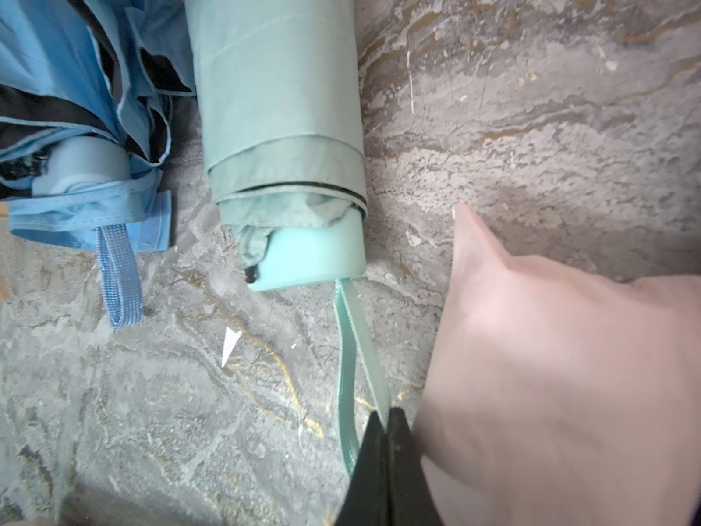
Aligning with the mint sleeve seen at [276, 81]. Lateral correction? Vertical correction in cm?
left: 4.0; up: 9.4

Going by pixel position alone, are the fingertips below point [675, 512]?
no

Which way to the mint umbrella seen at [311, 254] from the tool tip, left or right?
left

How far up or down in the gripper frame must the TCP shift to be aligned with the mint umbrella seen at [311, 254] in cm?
up: 4.8

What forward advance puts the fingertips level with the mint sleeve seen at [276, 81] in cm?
5.2

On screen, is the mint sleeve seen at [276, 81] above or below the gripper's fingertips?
above

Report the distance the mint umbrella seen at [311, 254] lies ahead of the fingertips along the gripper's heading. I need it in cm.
2.1

